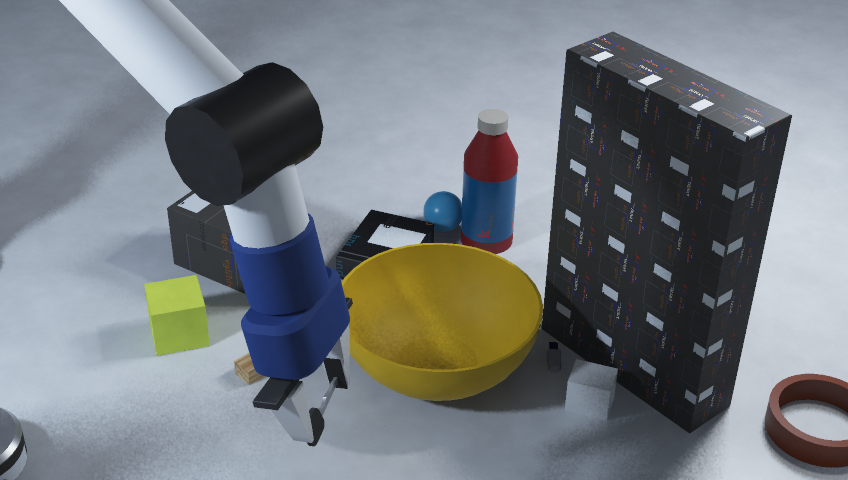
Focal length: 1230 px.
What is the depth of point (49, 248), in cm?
127.1
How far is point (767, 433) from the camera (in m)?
1.062
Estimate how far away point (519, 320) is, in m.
1.127
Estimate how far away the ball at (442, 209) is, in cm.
129.2
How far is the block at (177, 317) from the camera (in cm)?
114.5
